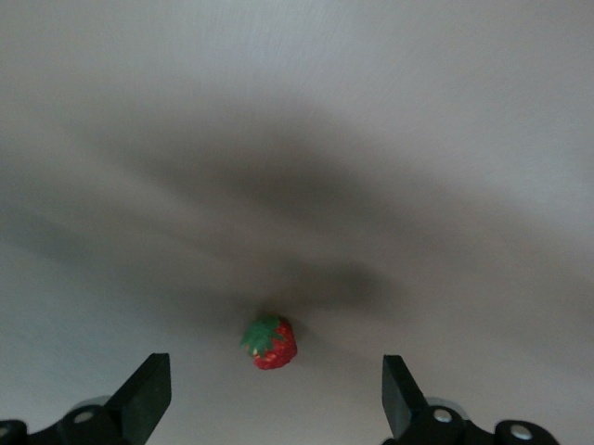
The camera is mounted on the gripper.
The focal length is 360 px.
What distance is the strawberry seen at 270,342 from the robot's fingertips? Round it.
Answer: About 0.05 meters.
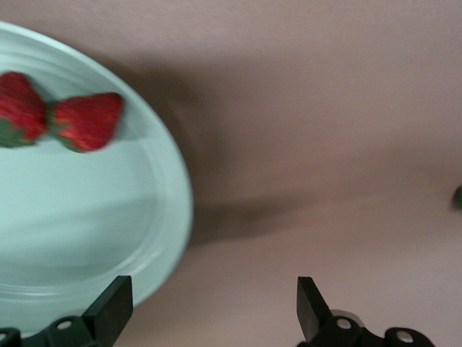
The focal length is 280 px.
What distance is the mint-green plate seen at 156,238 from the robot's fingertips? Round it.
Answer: About 0.06 meters.
